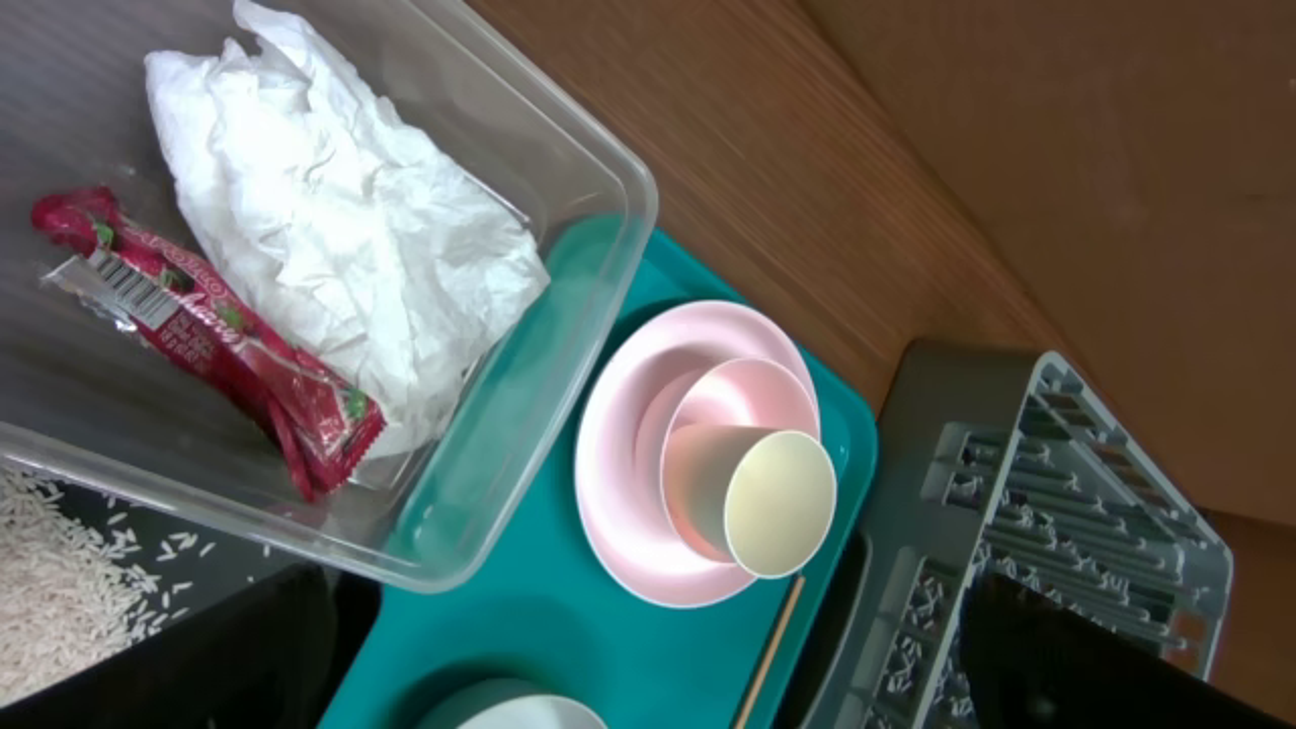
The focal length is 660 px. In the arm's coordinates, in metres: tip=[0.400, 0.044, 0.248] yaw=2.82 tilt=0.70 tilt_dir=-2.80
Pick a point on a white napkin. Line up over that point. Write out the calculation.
White napkin: at (357, 239)
Where the gripper would land: (362, 420)
Error right in the image ≈ -0.001 m
Error up in the image ≈ 0.075 m
Image right, in the arm's axes = (cos(yaw), sin(yaw)) = (cos(2.82), sin(2.82)) = (-0.949, 0.316)
Image up, in the arm's axes = (-sin(yaw), cos(yaw)) = (-0.316, -0.949)
Move = error right × image right + error up × image up = -0.001 × (-0.949, 0.316) + 0.075 × (-0.316, -0.949) = (-0.023, -0.071) m
Goal = tip + move = (0.400, 0.044) + (-0.023, -0.071) = (0.377, -0.027) m
Distance to move = √((-0.023)² + (-0.071)²) = 0.075 m
Already lined up (within 0.02 m)? 0.075 ≥ 0.02, so no
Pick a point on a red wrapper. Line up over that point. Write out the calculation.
Red wrapper: at (320, 418)
Where the gripper would land: (362, 420)
Error right in the image ≈ -0.016 m
Error up in the image ≈ 0.003 m
Image right, in the arm's axes = (cos(yaw), sin(yaw)) = (cos(2.82), sin(2.82)) = (-0.949, 0.316)
Image up, in the arm's axes = (-sin(yaw), cos(yaw)) = (-0.316, -0.949)
Move = error right × image right + error up × image up = -0.016 × (-0.949, 0.316) + 0.003 × (-0.316, -0.949) = (0.014, -0.008) m
Goal = tip + move = (0.400, 0.044) + (0.014, -0.008) = (0.414, 0.036) m
Distance to move = √(0.014² + (-0.008)²) = 0.016 m
Already lined up (within 0.02 m)? 0.016 < 0.02, so yes
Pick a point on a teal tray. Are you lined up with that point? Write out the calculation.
Teal tray: at (541, 624)
Where the gripper would land: (362, 420)
Error right in the image ≈ 0.100 m
Error up in the image ≈ -0.127 m
Image right, in the arm's axes = (cos(yaw), sin(yaw)) = (cos(2.82), sin(2.82)) = (-0.949, 0.316)
Image up, in the arm's axes = (-sin(yaw), cos(yaw)) = (-0.316, -0.949)
Move = error right × image right + error up × image up = 0.100 × (-0.949, 0.316) + (-0.127) × (-0.316, -0.949) = (-0.055, 0.152) m
Goal = tip + move = (0.400, 0.044) + (-0.055, 0.152) = (0.345, 0.196) m
Distance to move = √((-0.055)² + 0.152²) = 0.162 m
Lined up (within 0.02 m)? 0.162 ≥ 0.02, so no
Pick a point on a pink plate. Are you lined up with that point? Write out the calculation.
Pink plate: at (709, 333)
Where the gripper would land: (362, 420)
Error right in the image ≈ 0.206 m
Error up in the image ≈ 0.038 m
Image right, in the arm's axes = (cos(yaw), sin(yaw)) = (cos(2.82), sin(2.82)) = (-0.949, 0.316)
Image up, in the arm's axes = (-sin(yaw), cos(yaw)) = (-0.316, -0.949)
Move = error right × image right + error up × image up = 0.206 × (-0.949, 0.316) + 0.038 × (-0.316, -0.949) = (-0.208, 0.029) m
Goal = tip + move = (0.400, 0.044) + (-0.208, 0.029) = (0.192, 0.073) m
Distance to move = √((-0.208)² + 0.029²) = 0.210 m
Lined up (within 0.02 m)? 0.210 ≥ 0.02, so no
